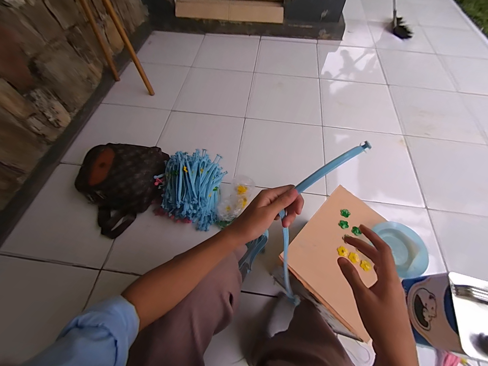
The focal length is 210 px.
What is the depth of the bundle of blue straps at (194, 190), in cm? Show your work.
Edges: (217, 154), (200, 230)
True size ≈ 29.2 cm
Apparent size = √((217 - 200)² + (230 - 154)²) = 78 px
Distance = focal length · true size / apparent size = 210 · 29.2 / 78 = 78.6 cm
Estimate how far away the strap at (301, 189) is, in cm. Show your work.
Edges: (366, 140), (290, 299)
True size ≈ 25.0 cm
Apparent size = √((366 - 290)² + (299 - 140)²) = 176 px
Distance = focal length · true size / apparent size = 210 · 25.0 / 176 = 29.8 cm
